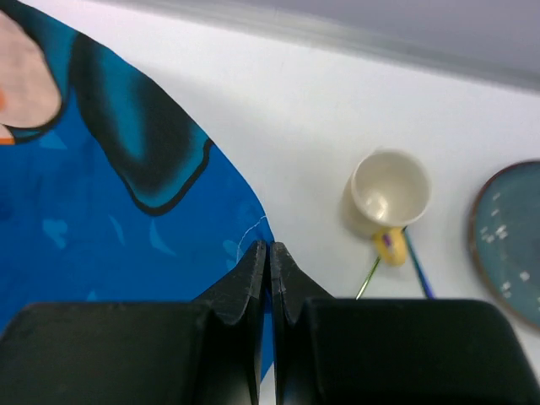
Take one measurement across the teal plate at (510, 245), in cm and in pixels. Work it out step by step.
Actual size ≈ 16.2 cm
Edge pixels: (504, 169), (504, 304)
Apparent size = 304 − 169 = 135 px
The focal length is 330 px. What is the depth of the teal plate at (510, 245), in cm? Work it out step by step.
Distance from the camera = focal length × actual size / apparent size = 330 × 16.2 / 135 = 39.6 cm
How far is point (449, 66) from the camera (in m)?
0.492
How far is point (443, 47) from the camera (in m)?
0.487
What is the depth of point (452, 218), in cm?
42.2
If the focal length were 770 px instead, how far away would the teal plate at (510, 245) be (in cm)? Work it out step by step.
Distance from the camera = focal length × actual size / apparent size = 770 × 16.2 / 135 = 92.4 cm
